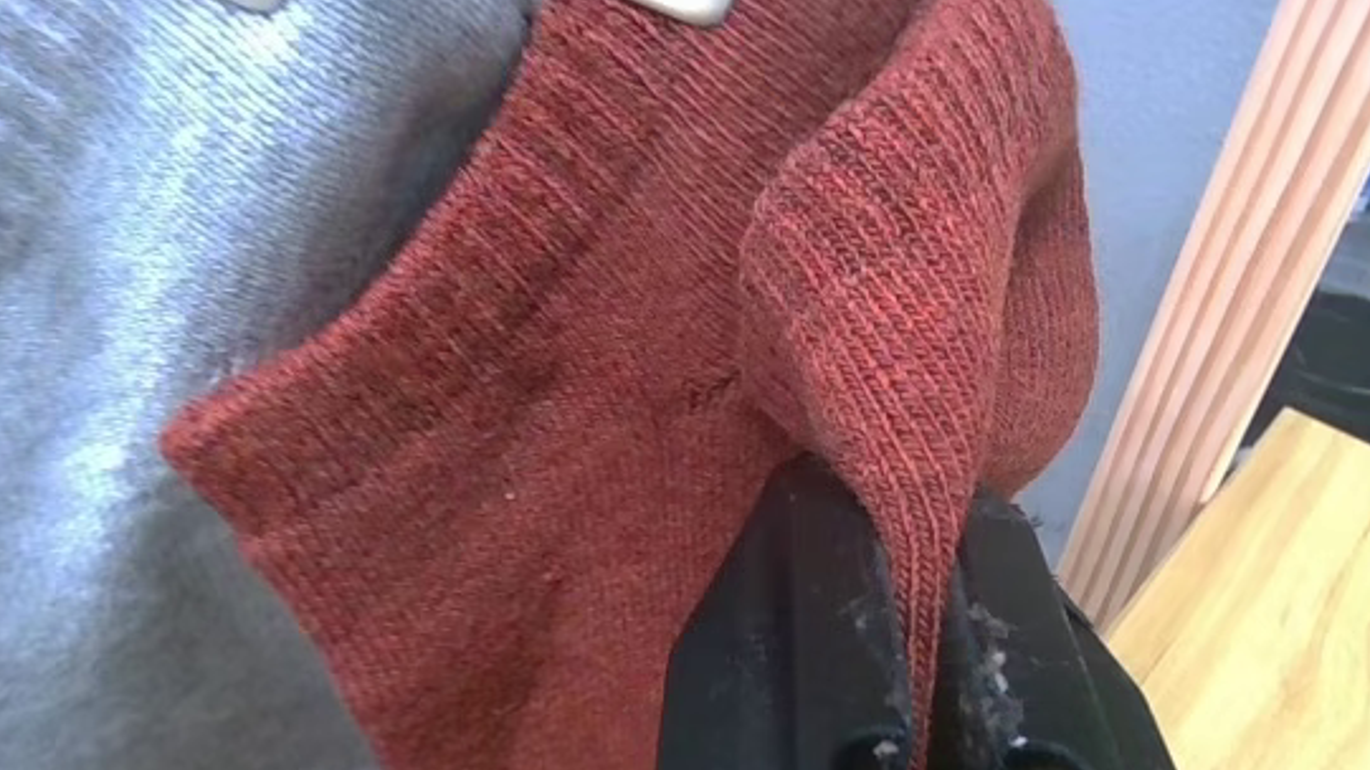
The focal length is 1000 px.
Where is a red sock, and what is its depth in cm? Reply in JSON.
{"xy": [788, 229], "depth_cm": 7.3}
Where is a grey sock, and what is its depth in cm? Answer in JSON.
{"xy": [203, 170], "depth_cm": 8.6}
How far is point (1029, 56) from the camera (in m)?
0.091
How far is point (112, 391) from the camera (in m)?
0.092
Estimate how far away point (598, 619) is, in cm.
10.4
